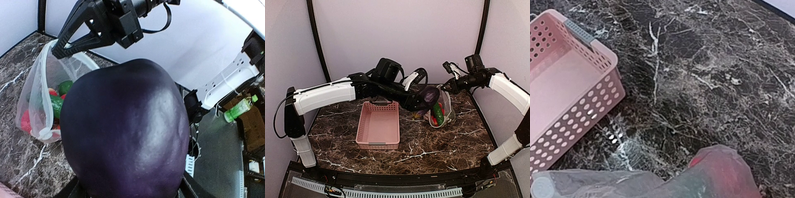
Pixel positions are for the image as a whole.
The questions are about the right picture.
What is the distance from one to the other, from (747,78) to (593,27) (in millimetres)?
301

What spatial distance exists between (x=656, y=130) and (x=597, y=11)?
0.966ft

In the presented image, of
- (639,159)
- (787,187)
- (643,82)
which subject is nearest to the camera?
(787,187)

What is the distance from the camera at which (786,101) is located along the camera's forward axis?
38.1 cm

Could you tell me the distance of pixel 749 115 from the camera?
379mm

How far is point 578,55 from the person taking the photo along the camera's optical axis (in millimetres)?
479

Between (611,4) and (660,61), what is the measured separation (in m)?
0.191

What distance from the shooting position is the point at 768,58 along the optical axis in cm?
42.1

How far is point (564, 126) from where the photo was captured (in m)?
0.345

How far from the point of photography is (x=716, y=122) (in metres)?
0.382

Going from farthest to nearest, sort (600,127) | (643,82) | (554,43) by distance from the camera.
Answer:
(554,43)
(643,82)
(600,127)

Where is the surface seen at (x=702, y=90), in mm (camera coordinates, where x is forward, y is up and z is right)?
(411, 13, 59)

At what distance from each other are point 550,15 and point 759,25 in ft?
1.189

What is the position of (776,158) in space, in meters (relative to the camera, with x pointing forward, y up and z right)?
(0.343, -0.078, 0.151)

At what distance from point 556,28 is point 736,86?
0.325 meters

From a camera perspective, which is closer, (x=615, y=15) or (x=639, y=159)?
(x=639, y=159)

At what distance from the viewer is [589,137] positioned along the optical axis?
39.7cm

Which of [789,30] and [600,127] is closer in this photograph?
[600,127]

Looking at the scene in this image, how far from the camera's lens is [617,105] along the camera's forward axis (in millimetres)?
418

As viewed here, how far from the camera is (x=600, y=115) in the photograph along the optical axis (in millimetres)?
397

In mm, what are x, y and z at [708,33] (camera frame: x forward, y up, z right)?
(463, 112, 80)

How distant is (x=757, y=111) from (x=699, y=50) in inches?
5.43

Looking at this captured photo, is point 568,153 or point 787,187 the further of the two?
point 568,153
